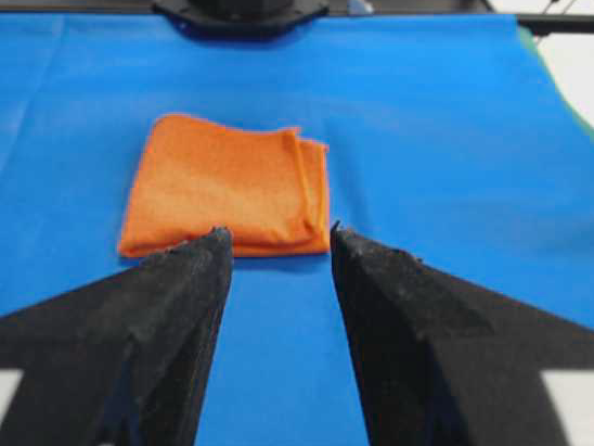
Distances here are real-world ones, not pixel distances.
Pixel (x=579, y=252) lies at a distance from pixel (x=40, y=46) of about 22.7 inches.
The z-distance from the camera to pixel (x=546, y=111) is 26.8 inches.
The depth of pixel (x=231, y=336) is 17.4 inches.
The range from the camera to pixel (x=531, y=186) is 22.9 inches.
Pixel (x=579, y=252) sits 20.5 inches from the camera.
The range from the camera to pixel (x=40, y=46) is 29.1 inches.
Pixel (x=49, y=231) has a depth from the camera of 20.0 inches.
